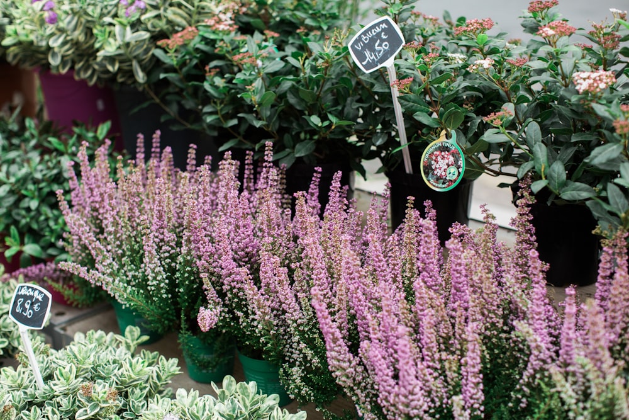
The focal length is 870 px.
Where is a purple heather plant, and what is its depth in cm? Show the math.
Location: (137, 232)
Endpoints: (105, 147), (167, 330)
Size in the image = sqrt((167 - 105)^2 + (330 - 147)^2) = 193 px
Actual size: about 28.7 cm
Depth = focal length * actual size / size in the image = 870 * 28.7 / 193 = 129.4 cm
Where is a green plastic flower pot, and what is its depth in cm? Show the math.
Location: (264, 377)
Endpoints: (238, 352), (290, 401)
Size in the image = sqrt((290 - 238)^2 + (401 - 352)^2) = 71 px
Actual size: about 9.8 cm
Depth = focal length * actual size / size in the image = 870 * 9.8 / 71 = 120.1 cm
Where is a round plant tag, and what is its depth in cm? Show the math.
Location: (443, 164)
Endpoints: (439, 191), (445, 131)
Size in the image = sqrt((445 - 439)^2 + (191 - 131)^2) = 60 px
Actual size: about 7.9 cm
Depth = focal length * actual size / size in the image = 870 * 7.9 / 60 = 114.5 cm
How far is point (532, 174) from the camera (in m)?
1.107
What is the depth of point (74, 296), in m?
1.473
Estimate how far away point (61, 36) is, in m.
1.651
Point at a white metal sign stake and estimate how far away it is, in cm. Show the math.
Location: (378, 56)
Endpoints: (372, 21), (411, 172)
Size in the image = sqrt((411 - 372)^2 + (172 - 21)^2) = 156 px
Actual size: about 21.0 cm
Depth = focal length * actual size / size in the image = 870 * 21.0 / 156 = 117.1 cm
